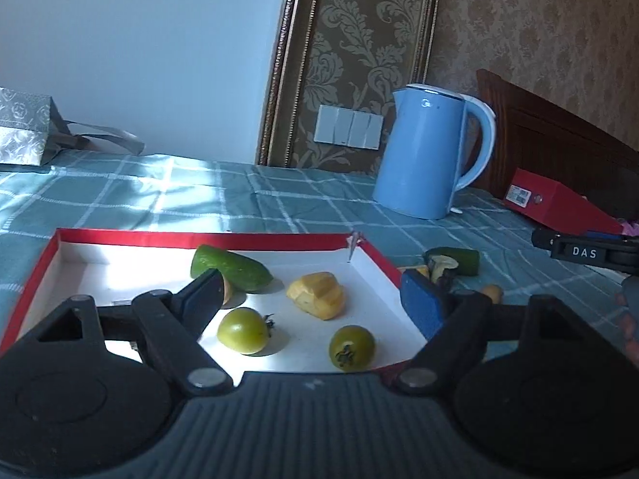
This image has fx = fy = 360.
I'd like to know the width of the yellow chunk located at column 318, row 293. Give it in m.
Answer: 0.045 metres
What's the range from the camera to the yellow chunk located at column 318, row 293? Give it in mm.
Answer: 293 millimetres
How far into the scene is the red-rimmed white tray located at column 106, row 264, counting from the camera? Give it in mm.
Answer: 293 millimetres
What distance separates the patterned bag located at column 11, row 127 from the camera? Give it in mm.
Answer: 435 millimetres
